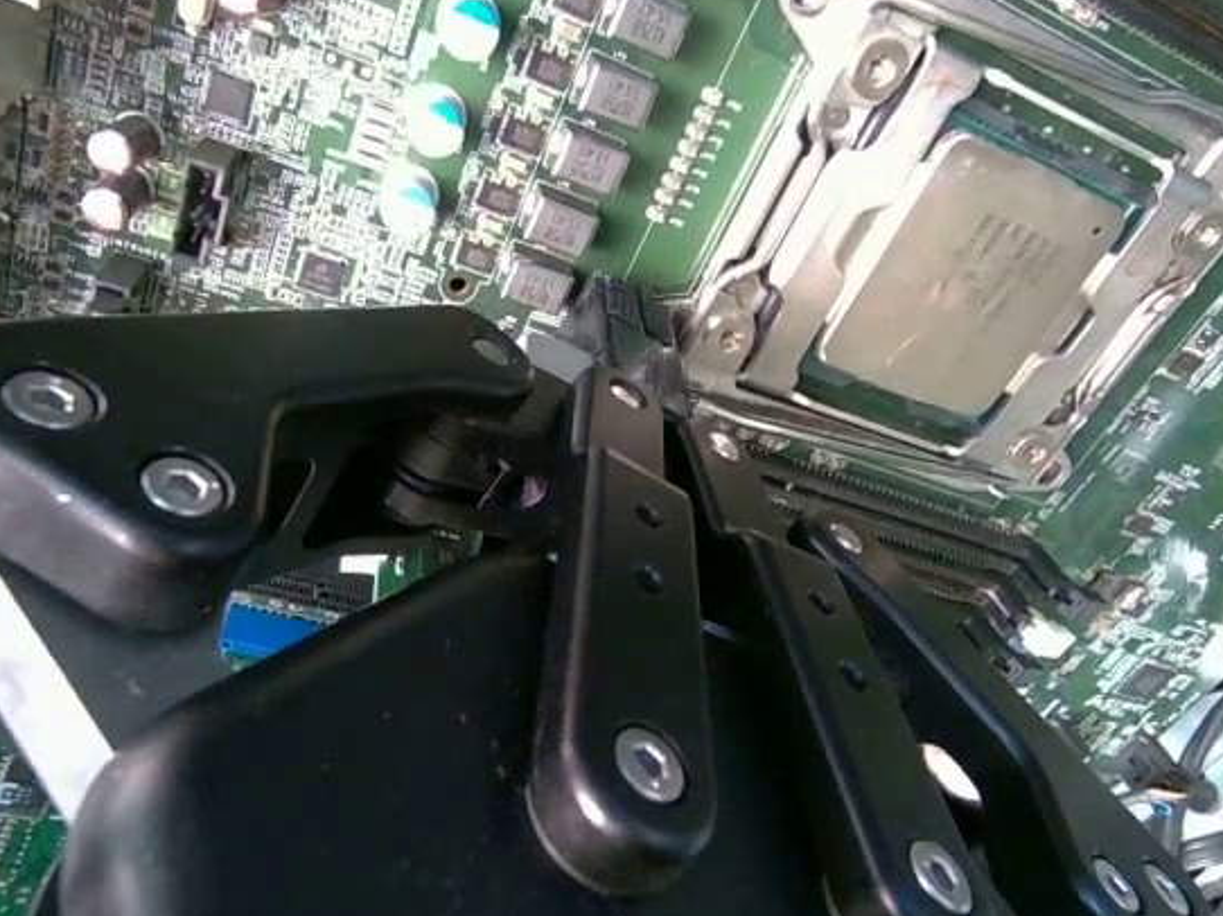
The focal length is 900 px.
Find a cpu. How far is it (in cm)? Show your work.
Location: (973, 274)
Edges: (905, 396), (1032, 160)
Size in pixels = √((1032 − 905)² + (396 − 160)²) = 268 px
True size ≈ 4.4 cm
Depth = focal length × true size ÷ size in pixels = 900 × 4.4 ÷ 268 = 14.8 cm
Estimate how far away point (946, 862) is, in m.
0.074
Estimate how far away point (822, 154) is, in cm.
14.0
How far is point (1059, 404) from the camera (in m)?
0.174
